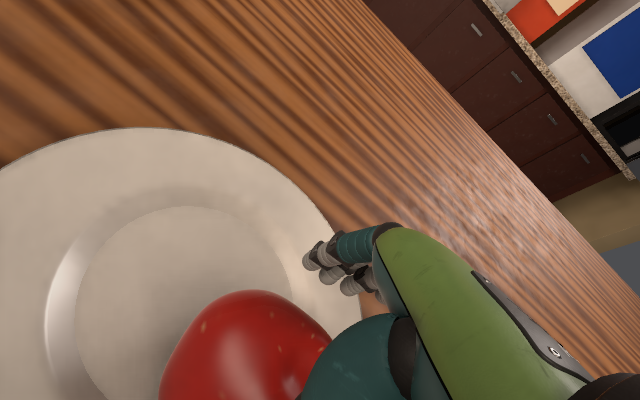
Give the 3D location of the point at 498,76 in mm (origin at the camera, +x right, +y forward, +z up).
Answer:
(1448, 2599, 1002)

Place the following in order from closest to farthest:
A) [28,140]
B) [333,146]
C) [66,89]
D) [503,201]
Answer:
[28,140] → [66,89] → [333,146] → [503,201]

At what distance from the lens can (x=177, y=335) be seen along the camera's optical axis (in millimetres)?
207

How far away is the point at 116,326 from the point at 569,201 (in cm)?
448.1

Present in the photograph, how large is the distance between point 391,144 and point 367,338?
1.648 ft

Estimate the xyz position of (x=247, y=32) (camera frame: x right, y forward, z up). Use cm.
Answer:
(-10.2, 45.1, 23.6)

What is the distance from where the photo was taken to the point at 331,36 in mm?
639

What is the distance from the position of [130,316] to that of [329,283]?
0.126 m

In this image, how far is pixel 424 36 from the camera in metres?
2.584

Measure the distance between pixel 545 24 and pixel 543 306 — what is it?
8.385ft

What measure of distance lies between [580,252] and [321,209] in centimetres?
111.1

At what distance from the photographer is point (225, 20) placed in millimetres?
432

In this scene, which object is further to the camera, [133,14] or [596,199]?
[596,199]

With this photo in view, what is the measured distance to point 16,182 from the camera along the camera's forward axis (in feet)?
0.599

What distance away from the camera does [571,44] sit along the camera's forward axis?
2.407m

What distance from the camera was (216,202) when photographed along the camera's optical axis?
27.0cm

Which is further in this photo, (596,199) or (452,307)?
(596,199)

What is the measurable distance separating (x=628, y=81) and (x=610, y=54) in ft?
0.884

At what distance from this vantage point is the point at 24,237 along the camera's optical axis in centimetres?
17.4

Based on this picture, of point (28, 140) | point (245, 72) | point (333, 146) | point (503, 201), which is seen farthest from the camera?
point (503, 201)

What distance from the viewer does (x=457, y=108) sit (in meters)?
0.985

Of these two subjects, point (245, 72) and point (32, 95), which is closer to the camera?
point (32, 95)

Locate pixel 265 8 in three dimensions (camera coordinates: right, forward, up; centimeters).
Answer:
(-8.9, 52.2, 31.2)
